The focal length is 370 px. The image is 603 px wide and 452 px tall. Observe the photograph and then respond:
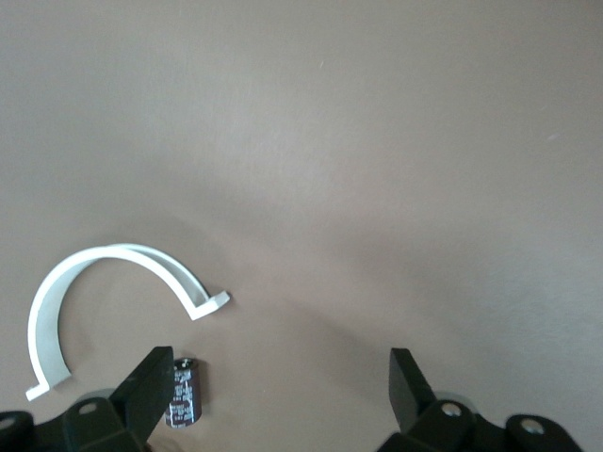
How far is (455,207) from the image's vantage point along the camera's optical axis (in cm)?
27.4

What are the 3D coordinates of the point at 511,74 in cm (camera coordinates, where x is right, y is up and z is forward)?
(14.9, 11.2, 26.1)

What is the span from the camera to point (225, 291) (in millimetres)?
304

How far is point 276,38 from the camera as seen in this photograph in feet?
0.926

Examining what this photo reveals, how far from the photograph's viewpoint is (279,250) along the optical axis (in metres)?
0.296

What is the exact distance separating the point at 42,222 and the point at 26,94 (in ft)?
0.369

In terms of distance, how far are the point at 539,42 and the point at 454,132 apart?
8.3 centimetres

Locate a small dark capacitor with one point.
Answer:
(184, 406)

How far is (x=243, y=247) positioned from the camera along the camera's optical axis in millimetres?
300

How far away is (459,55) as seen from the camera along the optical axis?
265mm

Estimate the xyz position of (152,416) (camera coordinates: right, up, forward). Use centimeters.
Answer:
(-5.5, -6.7, 13.0)

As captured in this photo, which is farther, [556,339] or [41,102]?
[41,102]

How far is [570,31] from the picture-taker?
254mm

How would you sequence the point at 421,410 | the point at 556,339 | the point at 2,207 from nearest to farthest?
1. the point at 421,410
2. the point at 556,339
3. the point at 2,207

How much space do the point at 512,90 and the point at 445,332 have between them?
0.612 feet

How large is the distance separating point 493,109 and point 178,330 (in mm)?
306

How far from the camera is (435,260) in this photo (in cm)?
27.9

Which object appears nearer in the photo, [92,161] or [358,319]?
[358,319]

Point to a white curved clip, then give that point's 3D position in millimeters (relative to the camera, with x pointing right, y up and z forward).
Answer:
[57, 301], at (-220, -64, 322)
